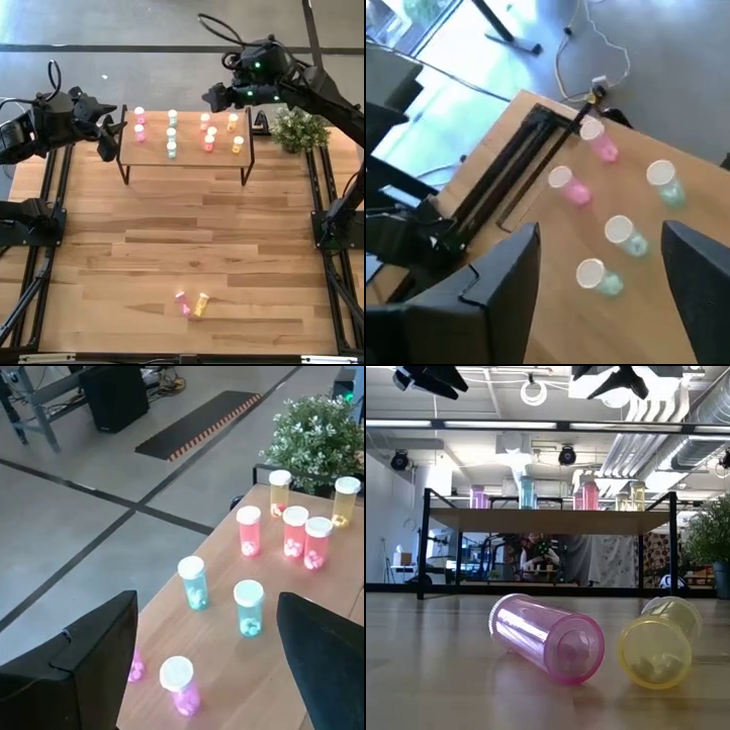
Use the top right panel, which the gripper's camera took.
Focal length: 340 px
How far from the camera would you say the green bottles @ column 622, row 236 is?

30.6 cm

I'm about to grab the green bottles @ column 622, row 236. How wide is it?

2.3 cm

